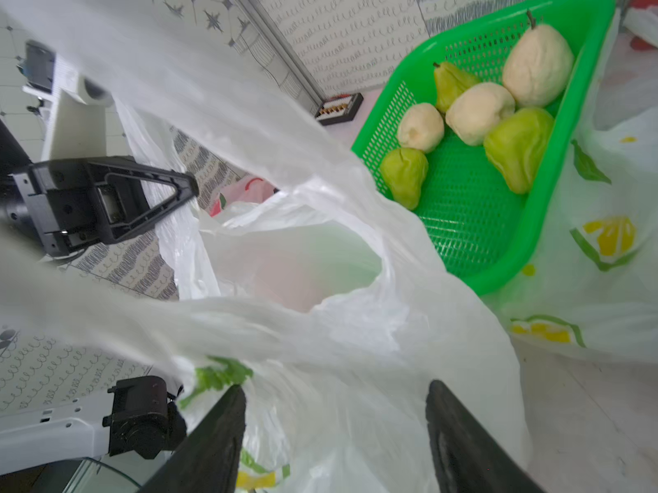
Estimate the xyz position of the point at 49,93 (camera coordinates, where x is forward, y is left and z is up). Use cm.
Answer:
(20.5, 20.8, 10.6)

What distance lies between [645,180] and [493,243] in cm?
13.1

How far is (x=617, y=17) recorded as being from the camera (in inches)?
11.14

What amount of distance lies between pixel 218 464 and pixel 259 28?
2.806 feet

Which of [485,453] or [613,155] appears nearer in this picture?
[485,453]

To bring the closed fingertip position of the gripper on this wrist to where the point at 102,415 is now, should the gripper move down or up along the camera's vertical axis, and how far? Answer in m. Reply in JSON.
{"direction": "down", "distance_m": 0.157}

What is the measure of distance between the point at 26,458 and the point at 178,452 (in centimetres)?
44.6

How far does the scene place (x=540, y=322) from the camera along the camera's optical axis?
23.0 cm

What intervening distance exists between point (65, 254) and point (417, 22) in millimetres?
613

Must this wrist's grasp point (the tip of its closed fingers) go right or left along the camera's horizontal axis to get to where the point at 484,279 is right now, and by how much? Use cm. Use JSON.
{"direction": "right", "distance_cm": 12.7}

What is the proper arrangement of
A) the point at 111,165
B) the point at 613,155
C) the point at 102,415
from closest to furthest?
the point at 111,165
the point at 613,155
the point at 102,415

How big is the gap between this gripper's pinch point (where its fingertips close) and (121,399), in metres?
0.43

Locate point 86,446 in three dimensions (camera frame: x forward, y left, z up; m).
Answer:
(0.350, 0.301, -0.231)

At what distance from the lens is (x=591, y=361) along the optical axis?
237 mm

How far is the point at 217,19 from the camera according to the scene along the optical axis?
2.095ft

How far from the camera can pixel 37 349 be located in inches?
22.17

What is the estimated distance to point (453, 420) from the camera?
7.7 centimetres

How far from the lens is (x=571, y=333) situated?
0.21 m

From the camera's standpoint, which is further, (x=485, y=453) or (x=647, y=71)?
(x=647, y=71)

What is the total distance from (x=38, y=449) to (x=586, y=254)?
61.9cm

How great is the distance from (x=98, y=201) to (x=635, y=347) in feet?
1.35

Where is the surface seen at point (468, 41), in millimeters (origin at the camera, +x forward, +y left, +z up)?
(391, -202, 276)

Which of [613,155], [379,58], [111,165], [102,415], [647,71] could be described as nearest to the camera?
[111,165]

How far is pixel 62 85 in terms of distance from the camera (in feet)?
0.66

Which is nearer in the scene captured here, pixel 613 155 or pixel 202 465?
pixel 202 465

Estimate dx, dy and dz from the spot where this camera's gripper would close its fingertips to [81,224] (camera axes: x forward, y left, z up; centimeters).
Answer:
(12.1, 19.6, 6.5)

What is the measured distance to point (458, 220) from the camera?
14.43 inches
